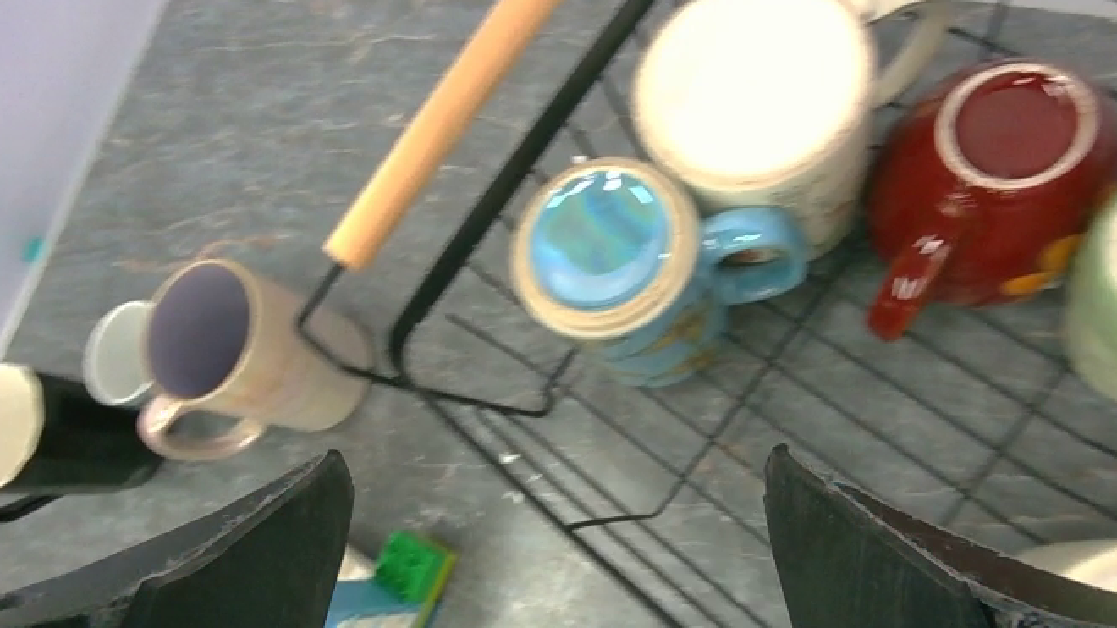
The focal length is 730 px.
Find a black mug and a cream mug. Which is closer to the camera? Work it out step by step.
Black mug: at (41, 444), depth ≈ 45.5 cm
Cream mug: at (759, 88), depth ≈ 30.7 cm
Compare the depths: 30.7 < 45.5
Answer: cream mug
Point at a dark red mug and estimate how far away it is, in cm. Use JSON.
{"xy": [1002, 154], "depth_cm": 29.8}
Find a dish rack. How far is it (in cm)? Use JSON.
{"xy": [948, 417], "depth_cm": 37.2}
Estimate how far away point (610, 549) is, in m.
0.43
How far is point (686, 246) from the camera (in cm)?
30.3
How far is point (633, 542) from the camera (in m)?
0.42
